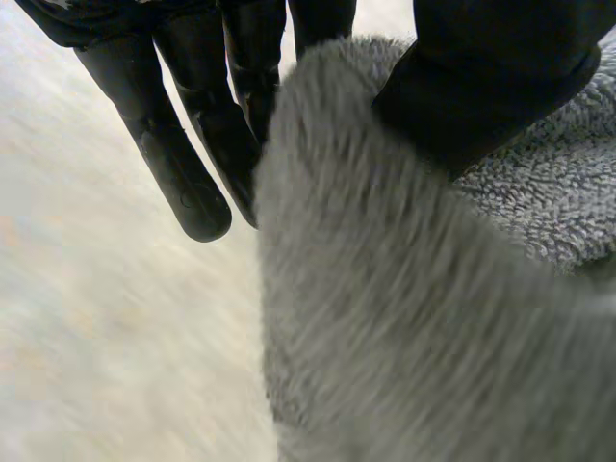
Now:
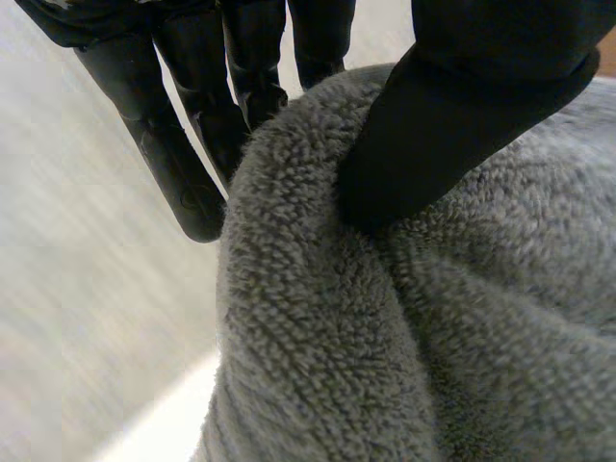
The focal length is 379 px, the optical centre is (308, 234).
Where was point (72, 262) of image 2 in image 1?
[222, 367]
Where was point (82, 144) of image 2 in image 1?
[244, 255]
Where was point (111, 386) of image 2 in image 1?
out of view
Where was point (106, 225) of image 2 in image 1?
[255, 333]
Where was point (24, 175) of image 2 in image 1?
[195, 282]
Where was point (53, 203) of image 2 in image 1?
[214, 308]
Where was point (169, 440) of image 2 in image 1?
out of view
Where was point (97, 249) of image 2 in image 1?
[245, 356]
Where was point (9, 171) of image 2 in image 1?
[184, 278]
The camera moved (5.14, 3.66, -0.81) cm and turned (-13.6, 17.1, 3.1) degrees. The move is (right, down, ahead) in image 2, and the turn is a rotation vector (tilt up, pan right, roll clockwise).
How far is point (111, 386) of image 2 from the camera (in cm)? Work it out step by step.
In image 1: out of view, so can't triangulate
Depth by eye ≈ 53.3 cm
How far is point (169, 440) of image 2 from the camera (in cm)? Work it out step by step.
In image 1: out of view, so can't triangulate
Depth by eye ≈ 46.5 cm
